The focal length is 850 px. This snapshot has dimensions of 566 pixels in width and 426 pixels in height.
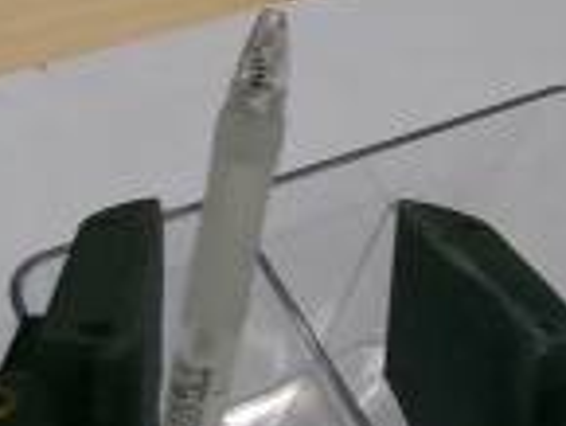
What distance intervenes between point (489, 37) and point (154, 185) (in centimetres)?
16.3

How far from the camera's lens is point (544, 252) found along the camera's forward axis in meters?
0.203

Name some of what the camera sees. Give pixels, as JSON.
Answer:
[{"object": "white pen", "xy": [224, 283]}]

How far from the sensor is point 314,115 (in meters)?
0.317

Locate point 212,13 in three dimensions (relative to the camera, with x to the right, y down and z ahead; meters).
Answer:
(-0.031, -0.087, 0.376)

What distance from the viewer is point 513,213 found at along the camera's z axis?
0.204 m

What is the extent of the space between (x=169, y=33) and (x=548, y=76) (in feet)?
0.503

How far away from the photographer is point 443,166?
0.185 meters

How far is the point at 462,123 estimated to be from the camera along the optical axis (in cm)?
17.8

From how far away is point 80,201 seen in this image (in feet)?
0.901

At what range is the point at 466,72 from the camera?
347 mm

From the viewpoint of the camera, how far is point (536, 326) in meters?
0.080

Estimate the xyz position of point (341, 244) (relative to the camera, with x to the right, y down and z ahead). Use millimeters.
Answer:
(12, 7, 187)
